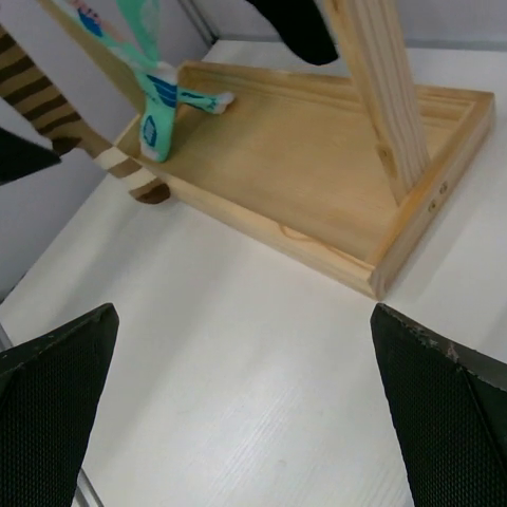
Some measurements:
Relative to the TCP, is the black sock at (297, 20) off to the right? Yes
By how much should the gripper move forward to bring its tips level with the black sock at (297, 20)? About 42.8 centimeters
